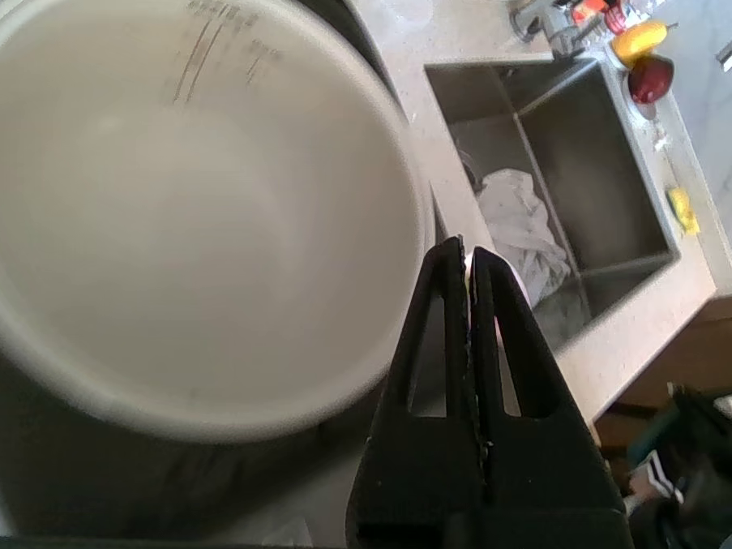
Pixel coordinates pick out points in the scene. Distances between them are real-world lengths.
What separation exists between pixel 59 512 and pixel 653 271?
78.4 centimetres

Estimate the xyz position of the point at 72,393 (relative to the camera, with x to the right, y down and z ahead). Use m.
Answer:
(-0.112, 0.046, 0.210)

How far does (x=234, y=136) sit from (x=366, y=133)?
87 mm

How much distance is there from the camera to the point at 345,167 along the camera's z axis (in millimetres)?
339

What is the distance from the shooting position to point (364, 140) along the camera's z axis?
0.327m

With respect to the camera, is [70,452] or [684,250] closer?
[70,452]

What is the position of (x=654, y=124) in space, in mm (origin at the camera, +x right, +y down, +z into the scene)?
(445, -231, 774)

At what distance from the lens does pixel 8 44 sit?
0.769 feet

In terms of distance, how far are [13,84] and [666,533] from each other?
547 mm

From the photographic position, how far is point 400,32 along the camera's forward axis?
64.7 cm

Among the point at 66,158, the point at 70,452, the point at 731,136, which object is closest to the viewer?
the point at 70,452

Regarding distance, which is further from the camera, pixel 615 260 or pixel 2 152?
pixel 615 260

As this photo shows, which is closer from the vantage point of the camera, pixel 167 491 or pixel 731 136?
pixel 167 491

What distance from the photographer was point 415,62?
638mm

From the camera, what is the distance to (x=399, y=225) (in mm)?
322

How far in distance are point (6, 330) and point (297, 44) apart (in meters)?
0.211

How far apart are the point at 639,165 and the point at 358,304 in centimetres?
62.8

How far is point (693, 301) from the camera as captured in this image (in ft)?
2.473

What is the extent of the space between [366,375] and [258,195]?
0.148 metres

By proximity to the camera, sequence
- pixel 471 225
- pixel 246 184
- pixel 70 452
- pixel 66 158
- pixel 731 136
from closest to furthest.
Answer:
pixel 70 452
pixel 66 158
pixel 246 184
pixel 471 225
pixel 731 136

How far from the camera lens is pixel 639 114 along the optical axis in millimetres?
771

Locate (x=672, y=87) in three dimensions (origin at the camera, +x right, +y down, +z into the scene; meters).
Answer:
(0.472, -0.288, 0.771)

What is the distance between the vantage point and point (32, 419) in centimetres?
20.5
